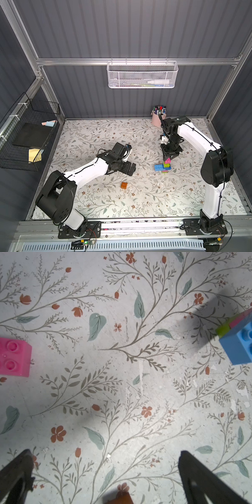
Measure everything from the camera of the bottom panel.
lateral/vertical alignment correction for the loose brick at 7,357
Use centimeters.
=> left 9.4 centimeters and up 4.6 centimeters
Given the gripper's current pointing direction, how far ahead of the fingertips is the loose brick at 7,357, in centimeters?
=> 6.2 centimeters
